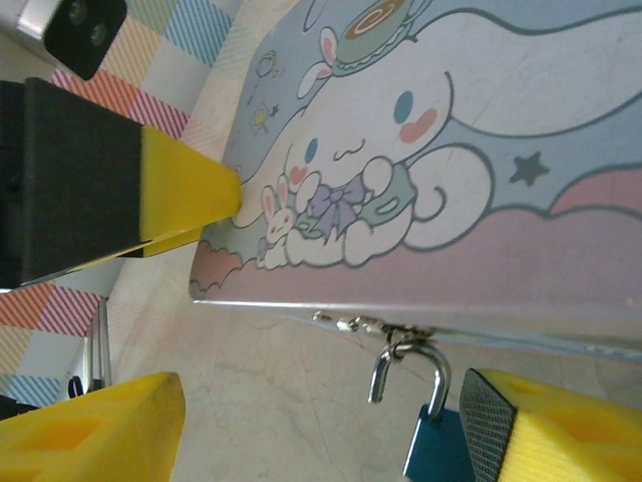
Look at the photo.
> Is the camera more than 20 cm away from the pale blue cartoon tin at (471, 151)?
no
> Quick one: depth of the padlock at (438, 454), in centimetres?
10.5 cm
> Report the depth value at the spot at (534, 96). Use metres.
0.063 m
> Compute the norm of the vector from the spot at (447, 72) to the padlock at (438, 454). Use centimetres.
9.5 cm
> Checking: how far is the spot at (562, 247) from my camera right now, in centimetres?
5.2 cm
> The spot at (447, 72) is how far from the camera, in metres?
0.080 m
